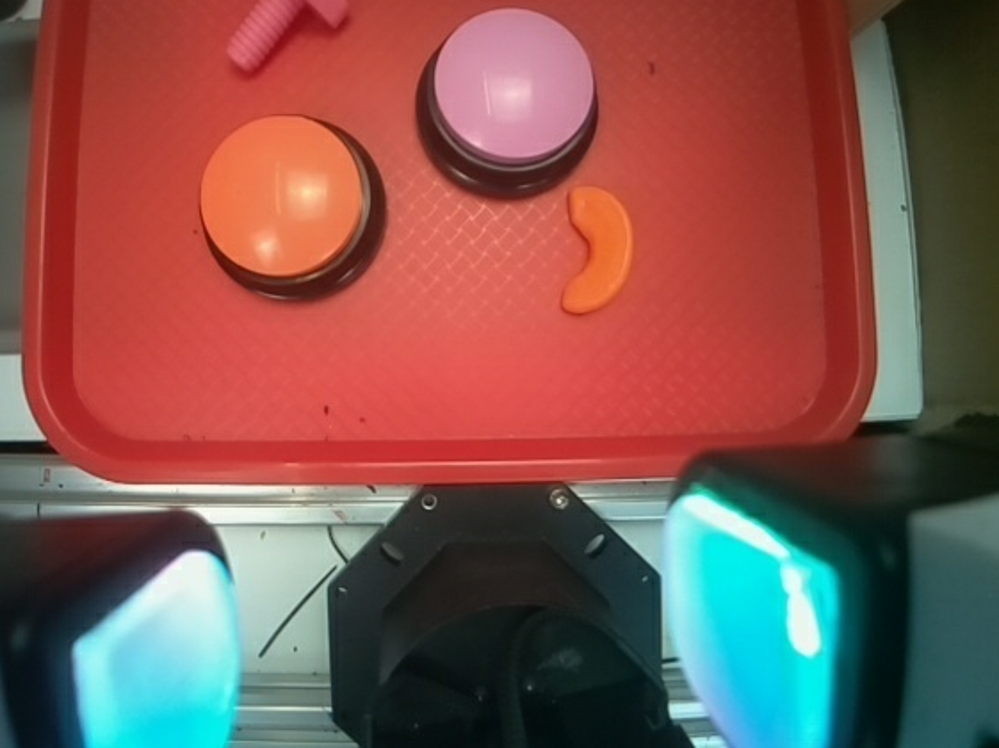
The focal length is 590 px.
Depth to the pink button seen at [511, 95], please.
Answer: It's roughly 25.4 centimetres from the lens.
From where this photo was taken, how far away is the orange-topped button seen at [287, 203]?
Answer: Close to 25.2 centimetres.
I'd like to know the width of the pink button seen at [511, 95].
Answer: I'd put it at 7.2 centimetres.
